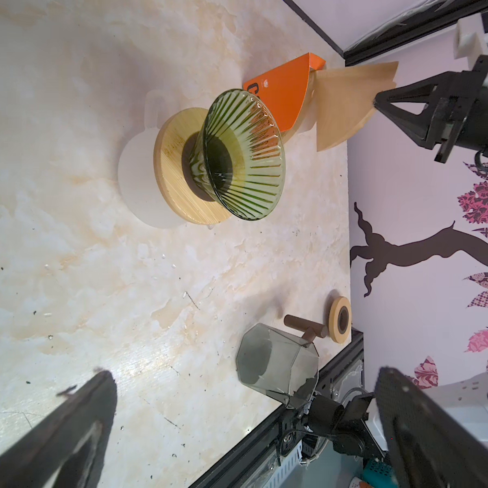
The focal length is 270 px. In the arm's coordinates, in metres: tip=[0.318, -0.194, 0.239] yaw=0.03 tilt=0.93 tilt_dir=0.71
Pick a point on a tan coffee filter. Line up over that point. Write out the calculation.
Tan coffee filter: at (345, 106)
Going straight down, the gripper lands at: (63, 303)
Error right in the picture ~ 0.284 m
Error up in the picture ~ 0.226 m
Picture right, in the arm's axes = (cos(yaw), sin(yaw)) = (cos(0.03), sin(0.03)) = (1.000, 0.030)
Picture up, in the arm's axes = (-sin(yaw), cos(yaw)) = (-0.030, 1.000)
Move = error right * picture right + error up * picture up = 0.284 * (1.000, 0.030) + 0.226 * (-0.030, 1.000) = (0.277, 0.235) m
New position = tip + move = (0.318, -0.194) + (0.277, 0.235) = (0.595, 0.041) m
Distance to move = sqrt(0.277**2 + 0.235**2) = 0.363 m
Lined up before the move (within 0.02 m)? 0.363 >= 0.02, so no
